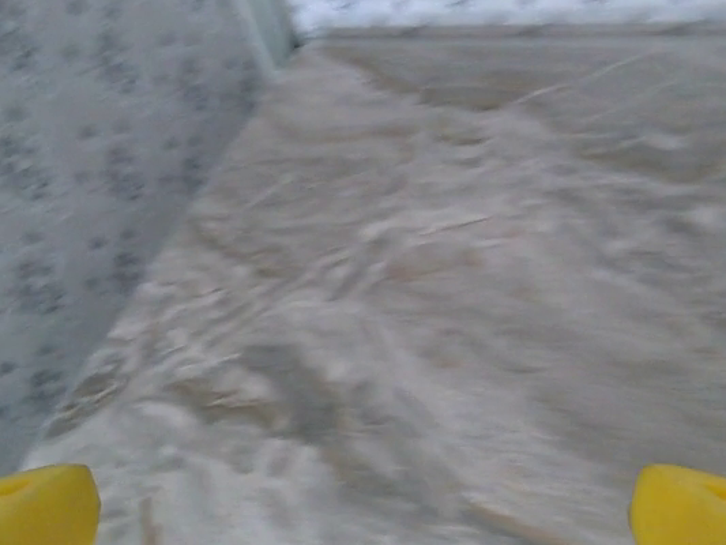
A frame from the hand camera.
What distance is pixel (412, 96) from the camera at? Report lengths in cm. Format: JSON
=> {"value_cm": 45.5}
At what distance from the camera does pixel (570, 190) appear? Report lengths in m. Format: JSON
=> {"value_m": 0.357}
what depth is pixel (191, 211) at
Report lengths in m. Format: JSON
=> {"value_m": 0.442}
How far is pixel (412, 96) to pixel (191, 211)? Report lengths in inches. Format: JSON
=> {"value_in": 8.2}
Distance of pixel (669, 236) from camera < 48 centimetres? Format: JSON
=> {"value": true}
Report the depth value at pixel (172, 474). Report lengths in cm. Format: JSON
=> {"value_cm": 31.0}
